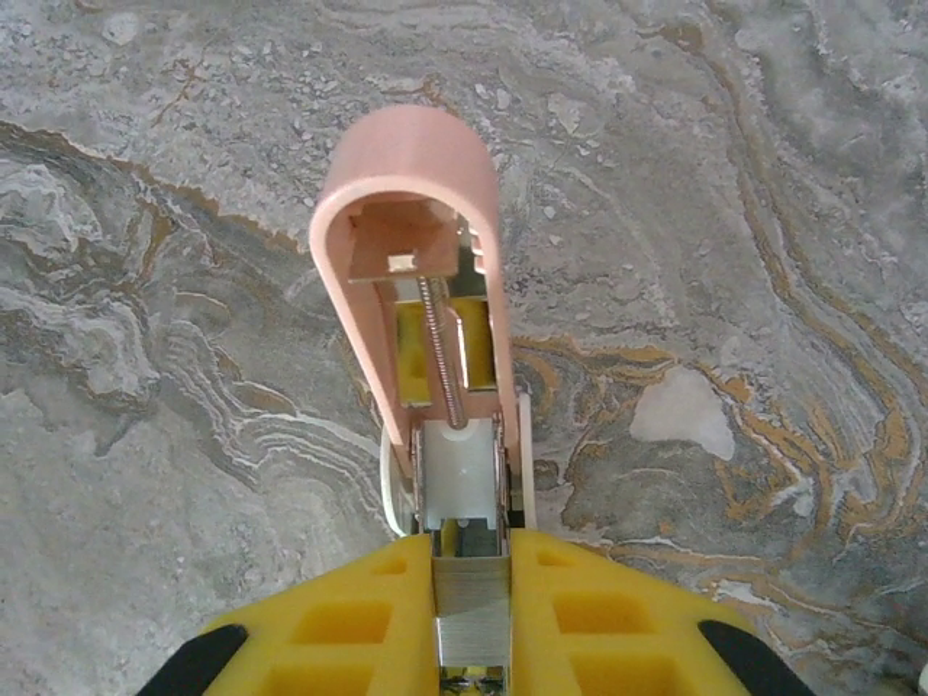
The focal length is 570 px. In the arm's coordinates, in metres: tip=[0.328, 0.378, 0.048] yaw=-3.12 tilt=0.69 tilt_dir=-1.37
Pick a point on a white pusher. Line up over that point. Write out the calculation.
White pusher: pixel (464, 479)
Where the gripper would land: (472, 562)
Offset right in the picture ≈ -0.002 m
Offset up in the picture ≈ 0.013 m
Picture right, in the arm's axes = (cos(yaw), sin(yaw)) = (cos(-3.12), sin(-3.12)) = (-1.000, -0.022)
Picture up, in the arm's axes = (-sin(yaw), cos(yaw)) = (0.022, -1.000)
Move = offset right · picture right + offset up · picture up = -0.002 · (-1.000, -0.022) + 0.013 · (0.022, -1.000) = (0.002, -0.013) m
Target = tip + move = (0.328, 0.378) + (0.002, -0.013) = (0.330, 0.365) m
Length of the move = √(0.002² + (-0.013)²) = 0.013 m
Lined up already (within 0.02 m)? 0.013 < 0.02, so yes
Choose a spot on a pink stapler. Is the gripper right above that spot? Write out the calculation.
Pink stapler: pixel (415, 276)
Where the gripper would land: (472, 562)
Offset right in the picture ≈ -0.001 m
Offset up in the picture ≈ 0.037 m
Picture right, in the arm's axes = (cos(yaw), sin(yaw)) = (cos(-3.12), sin(-3.12)) = (-1.000, -0.022)
Picture up, in the arm's axes = (-sin(yaw), cos(yaw)) = (0.022, -1.000)
Move = offset right · picture right + offset up · picture up = -0.001 · (-1.000, -0.022) + 0.037 · (0.022, -1.000) = (0.002, -0.037) m
Target = tip + move = (0.328, 0.378) + (0.002, -0.037) = (0.330, 0.341) m
Length of the move = √(0.002² + (-0.037)²) = 0.037 m
Lined up (within 0.02 m)? 0.037 ≥ 0.02, so no
